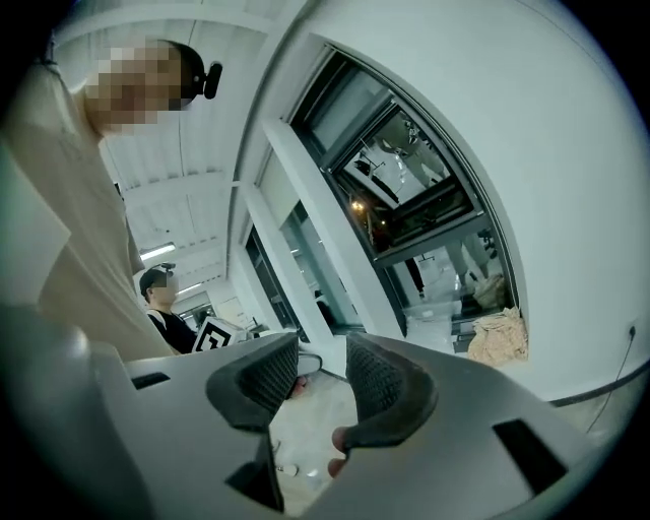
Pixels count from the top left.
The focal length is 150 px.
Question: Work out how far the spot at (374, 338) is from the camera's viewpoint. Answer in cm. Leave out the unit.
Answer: 9.0

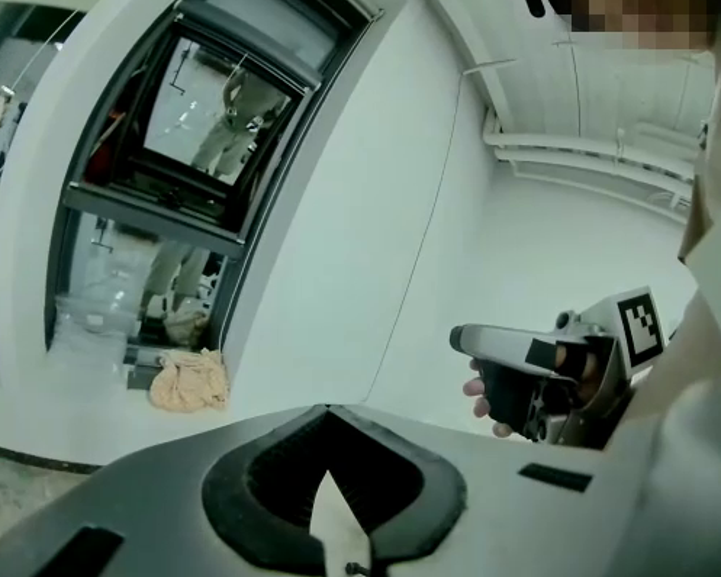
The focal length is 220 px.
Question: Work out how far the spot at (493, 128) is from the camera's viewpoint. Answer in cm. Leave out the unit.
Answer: 140.7

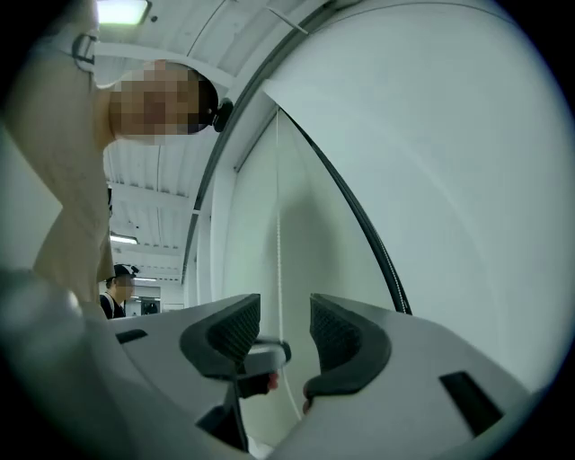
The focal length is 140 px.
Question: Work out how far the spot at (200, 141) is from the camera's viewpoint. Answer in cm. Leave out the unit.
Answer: 121.2

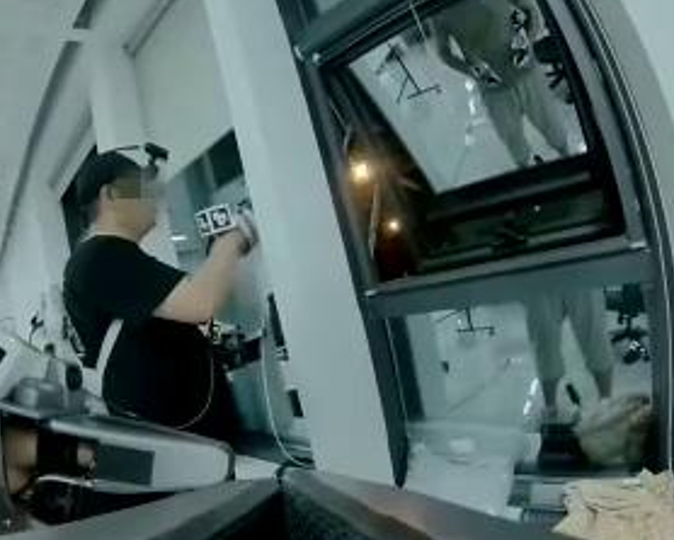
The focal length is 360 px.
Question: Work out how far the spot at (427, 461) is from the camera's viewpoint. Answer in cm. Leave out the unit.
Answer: 104.4

